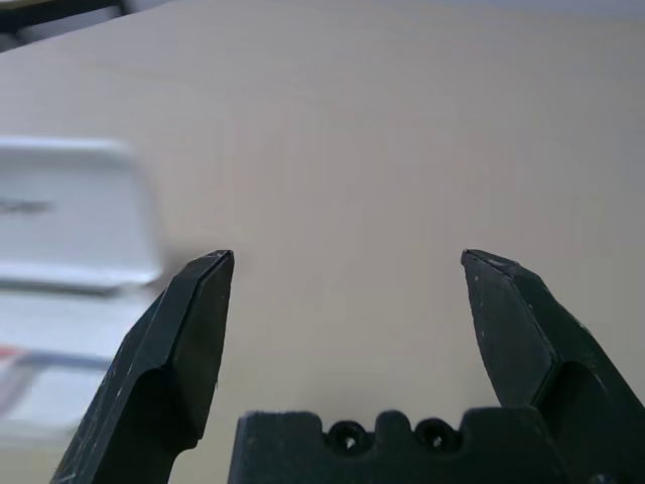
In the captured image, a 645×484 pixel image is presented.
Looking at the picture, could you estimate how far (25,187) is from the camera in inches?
8.93

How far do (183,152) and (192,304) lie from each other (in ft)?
1.090

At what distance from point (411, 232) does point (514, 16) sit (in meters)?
0.650

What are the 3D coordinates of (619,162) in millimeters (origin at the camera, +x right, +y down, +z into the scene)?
(252, -65, 328)

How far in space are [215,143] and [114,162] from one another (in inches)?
7.72

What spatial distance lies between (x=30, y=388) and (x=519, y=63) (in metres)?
0.618

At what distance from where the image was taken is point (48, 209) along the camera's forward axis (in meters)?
0.232

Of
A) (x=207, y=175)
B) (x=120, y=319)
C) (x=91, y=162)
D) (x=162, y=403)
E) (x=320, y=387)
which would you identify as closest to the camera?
(x=162, y=403)

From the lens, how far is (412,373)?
19.7 cm

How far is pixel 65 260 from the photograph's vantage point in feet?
0.820

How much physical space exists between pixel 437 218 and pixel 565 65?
0.388m

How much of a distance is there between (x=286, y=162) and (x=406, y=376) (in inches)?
9.00

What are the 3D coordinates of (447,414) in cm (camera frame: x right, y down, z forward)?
(6.0, 7.9, 18.0)

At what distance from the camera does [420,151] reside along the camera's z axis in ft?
1.189

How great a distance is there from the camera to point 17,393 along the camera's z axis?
208 millimetres

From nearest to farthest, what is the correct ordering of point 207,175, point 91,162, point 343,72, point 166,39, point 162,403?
point 162,403 → point 91,162 → point 207,175 → point 343,72 → point 166,39

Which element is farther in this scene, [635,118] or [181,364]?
[635,118]

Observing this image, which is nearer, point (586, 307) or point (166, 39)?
point (586, 307)

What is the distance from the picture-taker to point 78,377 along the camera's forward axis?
216mm

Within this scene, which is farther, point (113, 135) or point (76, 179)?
point (113, 135)

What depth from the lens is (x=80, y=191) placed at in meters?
0.225

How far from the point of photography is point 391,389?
0.192 m

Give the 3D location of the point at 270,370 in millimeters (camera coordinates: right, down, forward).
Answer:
(-24, 66, 204)
